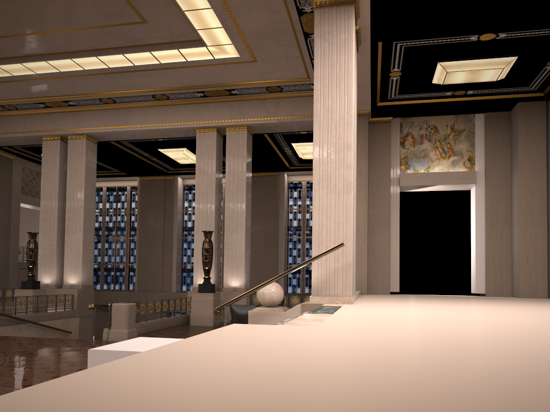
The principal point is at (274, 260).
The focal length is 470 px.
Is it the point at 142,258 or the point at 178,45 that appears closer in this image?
the point at 178,45

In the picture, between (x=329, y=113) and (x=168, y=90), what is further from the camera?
(x=168, y=90)

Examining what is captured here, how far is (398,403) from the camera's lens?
1554mm

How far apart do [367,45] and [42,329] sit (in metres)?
12.0

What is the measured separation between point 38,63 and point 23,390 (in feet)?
46.5

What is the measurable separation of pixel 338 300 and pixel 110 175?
18577mm

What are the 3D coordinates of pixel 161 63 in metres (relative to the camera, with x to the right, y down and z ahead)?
(-3.14, -5.45, 13.10)

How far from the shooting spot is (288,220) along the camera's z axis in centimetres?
2241

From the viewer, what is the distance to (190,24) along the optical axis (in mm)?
11319

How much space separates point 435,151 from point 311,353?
42.6 ft

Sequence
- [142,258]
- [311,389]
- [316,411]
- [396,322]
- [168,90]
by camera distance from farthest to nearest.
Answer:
[142,258] > [168,90] > [396,322] > [311,389] > [316,411]

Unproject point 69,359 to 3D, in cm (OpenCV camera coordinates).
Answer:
(-343, 165, 787)

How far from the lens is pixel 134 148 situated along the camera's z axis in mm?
18765

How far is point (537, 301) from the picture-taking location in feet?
33.9

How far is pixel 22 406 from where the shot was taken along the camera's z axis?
1.46 meters

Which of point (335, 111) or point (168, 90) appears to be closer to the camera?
point (335, 111)

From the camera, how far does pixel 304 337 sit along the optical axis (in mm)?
3300

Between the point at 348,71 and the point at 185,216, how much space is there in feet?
53.5

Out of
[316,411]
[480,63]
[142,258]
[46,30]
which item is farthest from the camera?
[142,258]

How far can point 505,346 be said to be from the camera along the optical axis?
2975 mm

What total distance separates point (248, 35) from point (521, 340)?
1049 centimetres

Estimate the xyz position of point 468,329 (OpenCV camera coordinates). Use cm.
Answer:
(167, 59, 407)

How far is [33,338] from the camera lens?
34.4 ft
